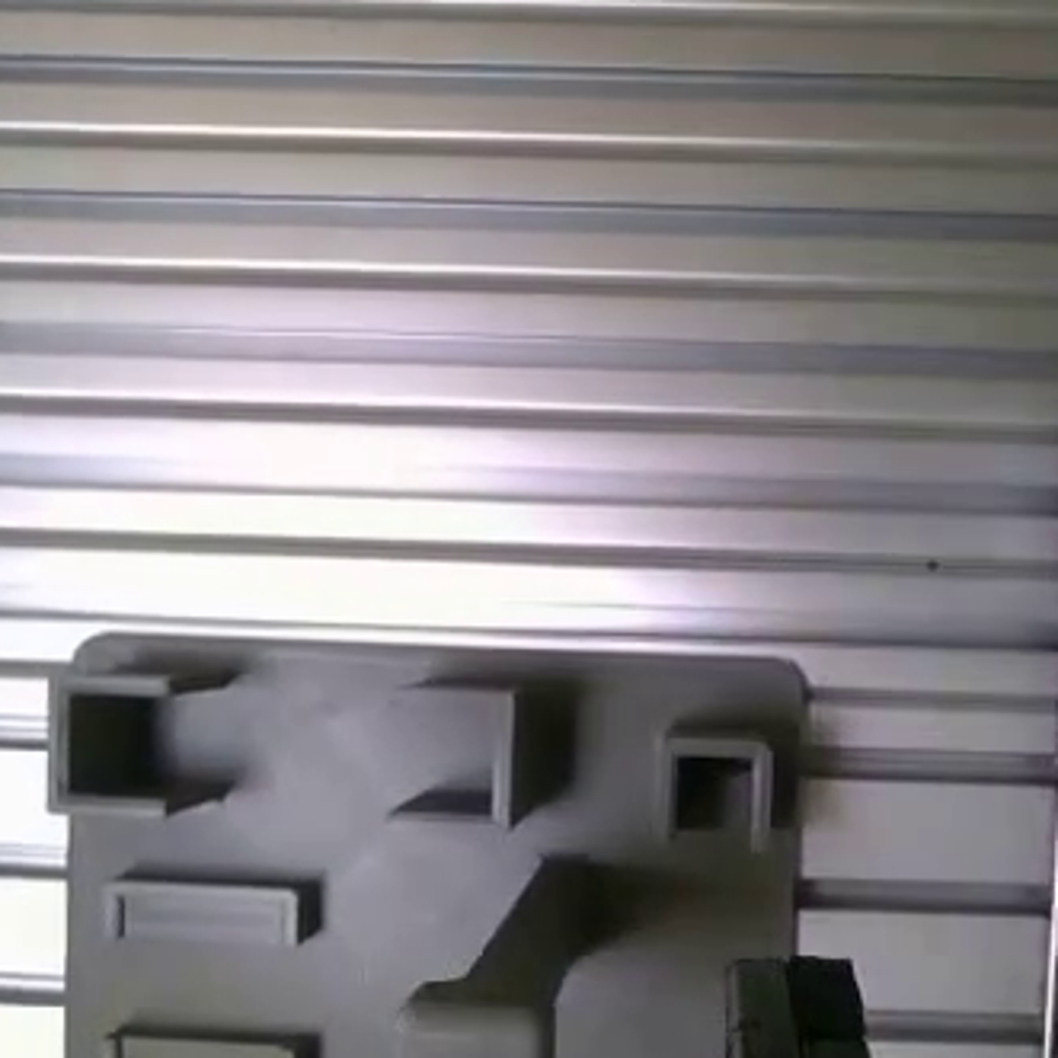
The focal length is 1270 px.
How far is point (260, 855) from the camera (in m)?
0.37
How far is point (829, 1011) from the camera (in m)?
0.15
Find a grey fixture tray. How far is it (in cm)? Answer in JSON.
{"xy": [385, 886], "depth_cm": 37.2}
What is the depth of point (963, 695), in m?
0.37
